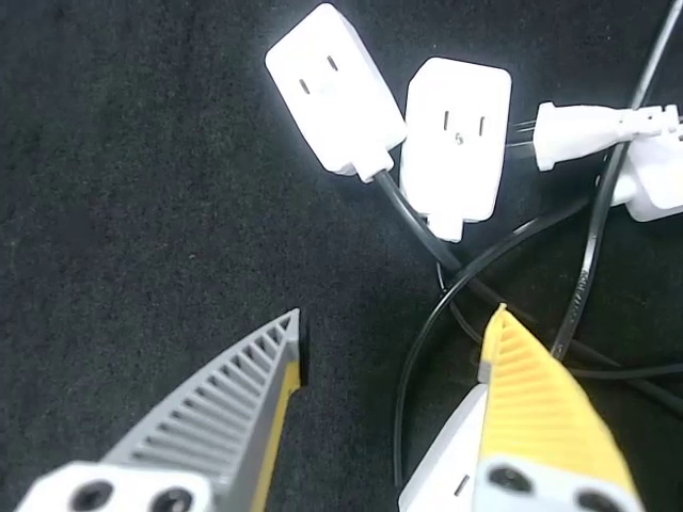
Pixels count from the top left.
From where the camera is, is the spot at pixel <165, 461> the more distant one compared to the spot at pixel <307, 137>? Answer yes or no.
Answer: no
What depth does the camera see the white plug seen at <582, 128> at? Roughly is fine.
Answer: approximately 6 in
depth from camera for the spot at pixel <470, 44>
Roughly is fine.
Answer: approximately 7 in
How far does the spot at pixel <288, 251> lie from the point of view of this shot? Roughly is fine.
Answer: approximately 7 in
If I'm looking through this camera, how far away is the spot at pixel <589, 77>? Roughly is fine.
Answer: approximately 7 in
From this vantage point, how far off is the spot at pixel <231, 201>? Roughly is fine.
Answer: approximately 7 in
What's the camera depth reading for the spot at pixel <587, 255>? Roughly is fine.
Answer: approximately 6 in
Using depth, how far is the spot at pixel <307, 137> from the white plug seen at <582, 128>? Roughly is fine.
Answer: approximately 3 in
